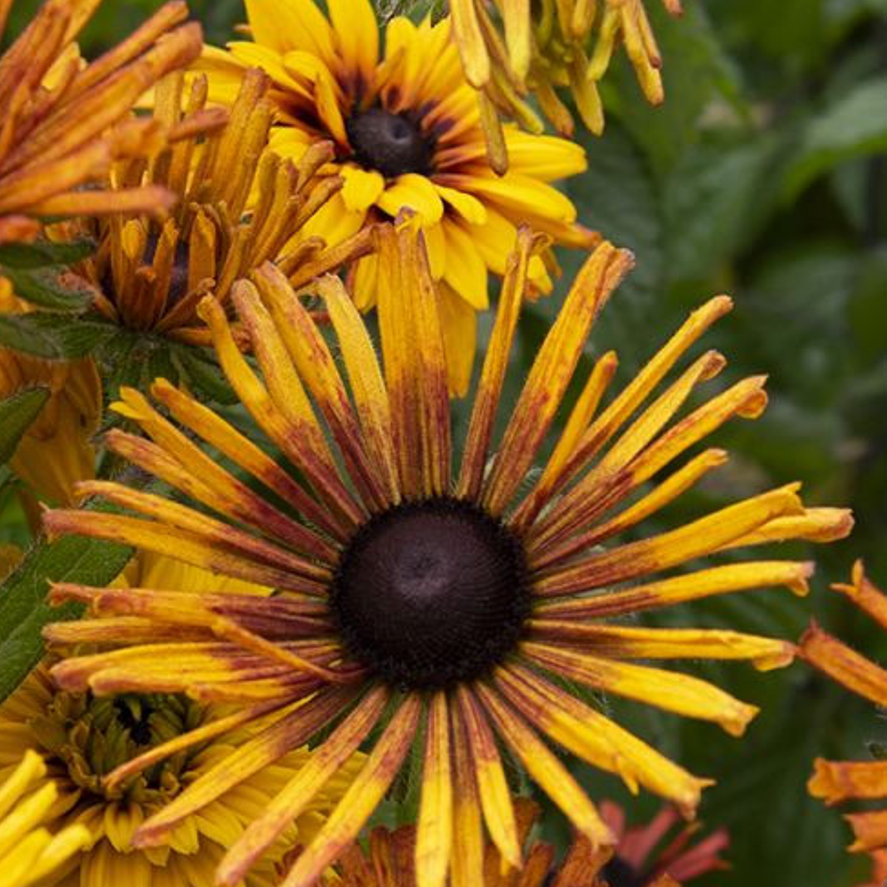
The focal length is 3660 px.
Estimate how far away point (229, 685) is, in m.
0.372
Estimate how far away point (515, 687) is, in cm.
37.8
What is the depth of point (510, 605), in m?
0.385
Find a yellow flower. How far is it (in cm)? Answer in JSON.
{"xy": [424, 570], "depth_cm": 38.3}
